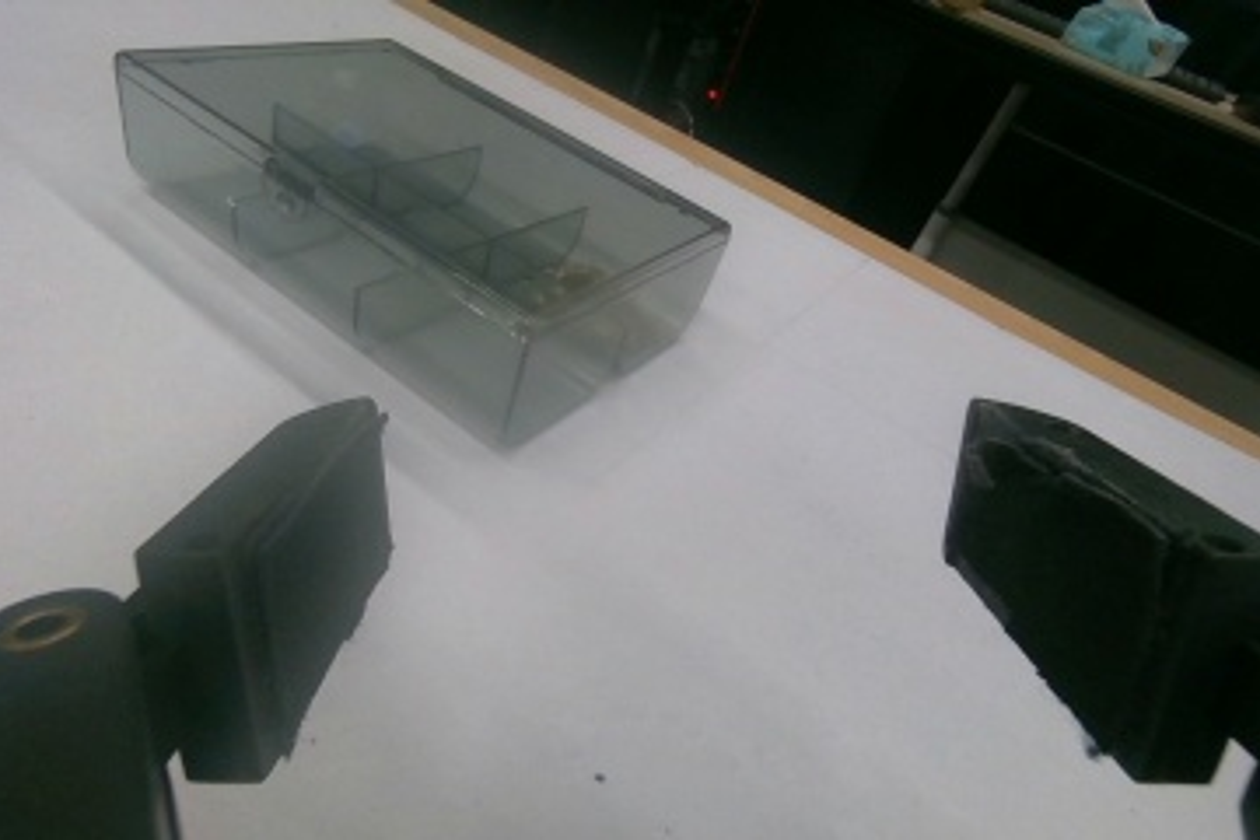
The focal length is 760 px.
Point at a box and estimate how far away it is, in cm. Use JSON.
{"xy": [498, 260], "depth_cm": 27.9}
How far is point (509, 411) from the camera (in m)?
0.21
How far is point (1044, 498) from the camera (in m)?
0.08
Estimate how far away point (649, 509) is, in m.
0.23
